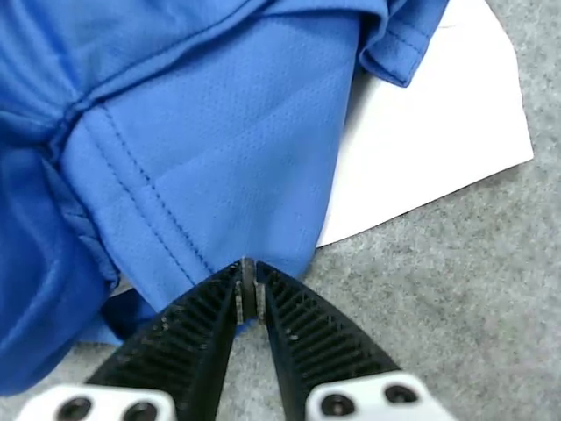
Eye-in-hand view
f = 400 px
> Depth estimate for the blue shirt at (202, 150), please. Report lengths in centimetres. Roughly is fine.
10 centimetres.
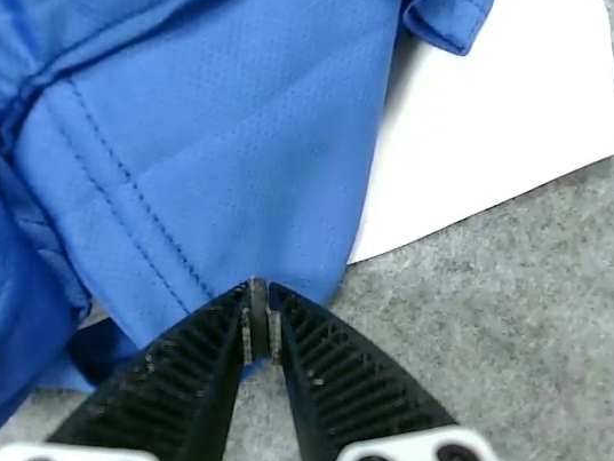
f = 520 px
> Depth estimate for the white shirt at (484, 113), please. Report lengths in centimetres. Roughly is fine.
15 centimetres.
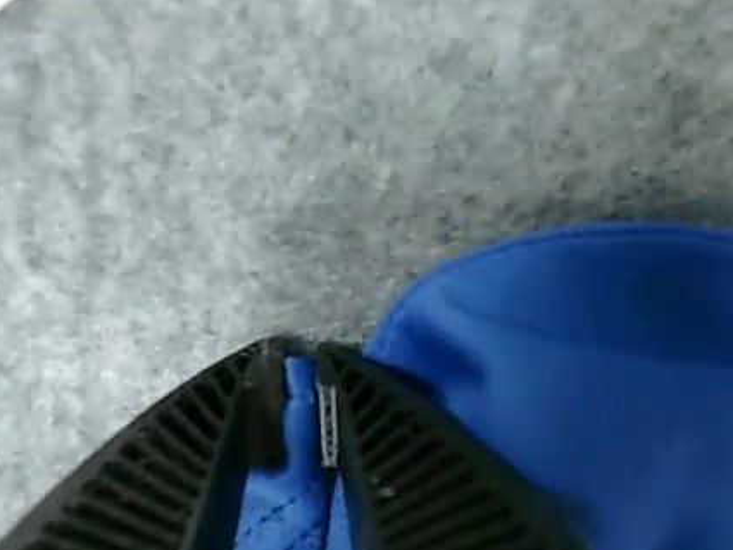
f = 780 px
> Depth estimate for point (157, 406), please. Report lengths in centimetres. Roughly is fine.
11 centimetres.
